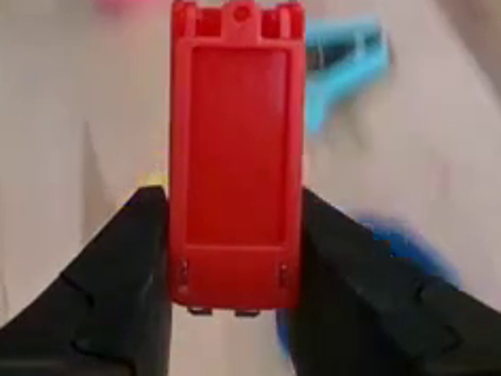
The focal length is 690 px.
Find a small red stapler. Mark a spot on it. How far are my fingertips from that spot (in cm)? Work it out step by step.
Where the fingertips would meet: pixel (232, 214), depth ≈ 10.9 cm
Small red stapler: pixel (236, 147), depth ≈ 8.9 cm
Ahead = object depth - fingertip depth = 8.9 - 10.9 = -2.0 cm
Right of the fingertips ≈ -0.1 cm
Down from the fingertips ≈ -1.2 cm
Straight-line distance = sqrt(ahead^2 + right^2 + down^2) = sqrt((-2.0)^2 + (-0.1)^2 + (-1.2)^2) = 2.3 cm
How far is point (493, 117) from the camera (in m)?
0.26
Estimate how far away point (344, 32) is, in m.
0.31
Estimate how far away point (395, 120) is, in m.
0.29
